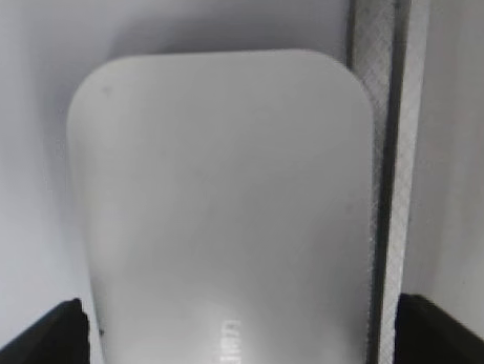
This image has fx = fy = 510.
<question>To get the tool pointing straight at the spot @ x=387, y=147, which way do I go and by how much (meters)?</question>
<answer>You'd go 0.038 meters right and 0.036 meters up.</answer>
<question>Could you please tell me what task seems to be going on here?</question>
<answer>Possibly reaching for a pale object</answer>
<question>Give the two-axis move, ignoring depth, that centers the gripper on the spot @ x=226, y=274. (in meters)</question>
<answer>The offset is 0.003 meters left and 0.015 meters up.</answer>
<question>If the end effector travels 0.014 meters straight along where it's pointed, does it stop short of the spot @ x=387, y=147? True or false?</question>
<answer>true</answer>
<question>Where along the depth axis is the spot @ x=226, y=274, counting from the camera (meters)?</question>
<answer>It's about 0.115 meters away.</answer>
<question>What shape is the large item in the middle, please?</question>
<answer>A rectangle with rounded corners</answer>
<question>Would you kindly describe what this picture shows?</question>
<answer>A blurry close-up shows a smooth, pale grey object with rounded corners beside a lighter strip with a dark line, with two dark gripper tips at the lower edges.</answer>
